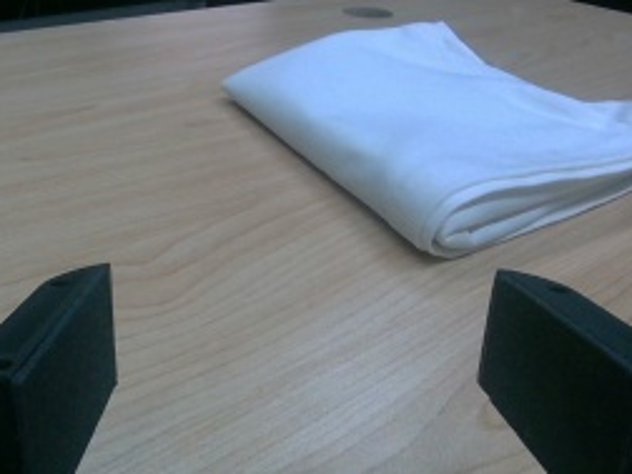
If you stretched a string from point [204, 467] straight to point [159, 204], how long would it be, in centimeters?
about 13.2 cm
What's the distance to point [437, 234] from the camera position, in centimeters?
about 20.7 cm
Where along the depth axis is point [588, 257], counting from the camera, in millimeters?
about 232 mm
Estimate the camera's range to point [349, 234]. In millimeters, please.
about 230 mm
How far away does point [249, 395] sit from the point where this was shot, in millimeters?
about 157 mm
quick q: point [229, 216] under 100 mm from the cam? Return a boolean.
false
